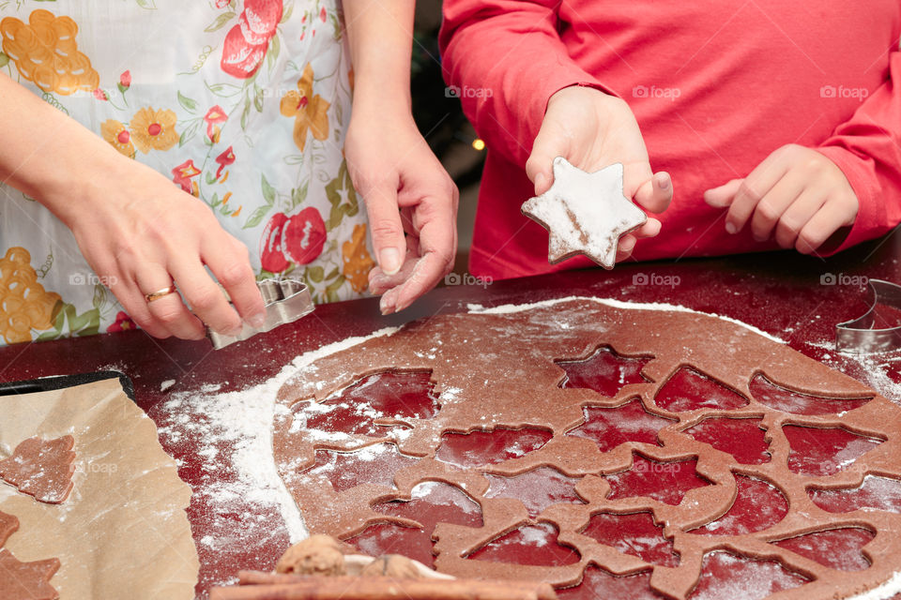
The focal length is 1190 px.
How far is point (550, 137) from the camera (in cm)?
72.2
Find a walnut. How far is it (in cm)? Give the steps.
Pixel: (313, 557)
Endpoints: (276, 563), (343, 553)
Size in pixels = sqrt((343 - 276)^2 + (563 - 553)^2) = 68 px
Real size ≈ 2.9 cm
Distance = focal length * real size / size in pixels = 1190 * 2.9 / 68 = 50.8 cm
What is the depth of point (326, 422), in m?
0.705
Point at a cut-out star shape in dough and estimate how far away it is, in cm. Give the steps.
Pixel: (585, 213)
Endpoints: (529, 198), (640, 226)
Size in pixels = sqrt((640 - 529)^2 + (226 - 198)^2) = 114 px
Real size ≈ 6.8 cm
Distance = focal length * real size / size in pixels = 1190 * 6.8 / 114 = 71.0 cm
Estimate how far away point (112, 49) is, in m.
0.737
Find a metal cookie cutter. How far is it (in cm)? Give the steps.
Pixel: (276, 309)
Endpoints: (213, 346), (306, 288)
Size in pixels = sqrt((306 - 213)^2 + (346 - 288)^2) = 110 px
Real size ≈ 6.7 cm
Distance = focal length * real size / size in pixels = 1190 * 6.7 / 110 = 72.5 cm
